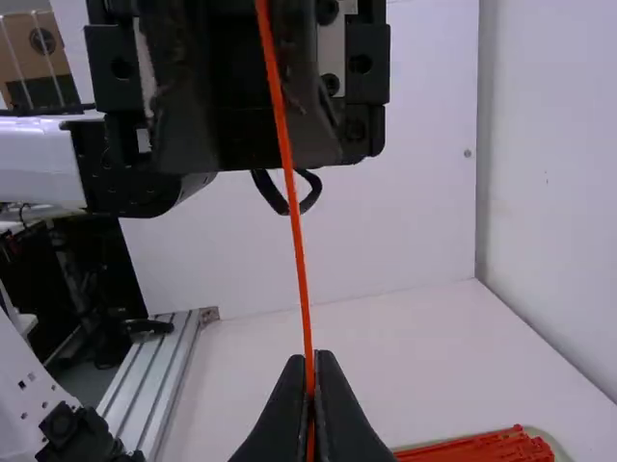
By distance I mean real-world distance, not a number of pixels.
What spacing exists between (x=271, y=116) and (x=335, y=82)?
0.023 m

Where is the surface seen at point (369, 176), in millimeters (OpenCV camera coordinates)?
(127, -125, 801)

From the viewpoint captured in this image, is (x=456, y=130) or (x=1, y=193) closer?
(x=1, y=193)

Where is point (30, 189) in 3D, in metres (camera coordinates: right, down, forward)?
(-0.171, -0.028, 0.230)

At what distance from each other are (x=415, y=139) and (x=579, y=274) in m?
0.386

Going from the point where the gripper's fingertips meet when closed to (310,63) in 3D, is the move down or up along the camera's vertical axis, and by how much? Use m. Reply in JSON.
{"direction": "up", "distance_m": 0.069}

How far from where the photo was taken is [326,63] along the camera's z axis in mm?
114

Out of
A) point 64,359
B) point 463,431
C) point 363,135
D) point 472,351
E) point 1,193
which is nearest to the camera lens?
point 363,135

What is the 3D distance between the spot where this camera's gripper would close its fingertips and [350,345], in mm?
666

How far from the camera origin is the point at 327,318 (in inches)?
32.57

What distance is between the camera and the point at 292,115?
0.284ft

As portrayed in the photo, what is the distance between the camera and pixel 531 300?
0.737 meters

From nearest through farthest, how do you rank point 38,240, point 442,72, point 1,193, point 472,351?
point 1,193
point 472,351
point 442,72
point 38,240

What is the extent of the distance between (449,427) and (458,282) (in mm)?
431

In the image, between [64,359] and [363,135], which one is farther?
[64,359]

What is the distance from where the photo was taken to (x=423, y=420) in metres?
0.551

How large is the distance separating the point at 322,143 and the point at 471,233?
0.857m

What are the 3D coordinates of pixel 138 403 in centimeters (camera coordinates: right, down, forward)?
(-27.5, 27.0, 60.1)

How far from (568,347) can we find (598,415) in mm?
143

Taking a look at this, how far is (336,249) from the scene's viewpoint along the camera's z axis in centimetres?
84.7

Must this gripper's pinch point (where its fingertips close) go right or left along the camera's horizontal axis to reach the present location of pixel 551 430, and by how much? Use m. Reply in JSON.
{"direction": "right", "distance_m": 0.329}

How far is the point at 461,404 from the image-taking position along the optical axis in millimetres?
567

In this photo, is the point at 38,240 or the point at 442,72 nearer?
the point at 442,72

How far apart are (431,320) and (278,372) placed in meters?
0.328

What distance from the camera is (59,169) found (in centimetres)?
21.8

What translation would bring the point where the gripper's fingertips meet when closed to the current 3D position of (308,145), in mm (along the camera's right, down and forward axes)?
(-1, -59, 7)

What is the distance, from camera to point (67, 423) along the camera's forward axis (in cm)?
36.4
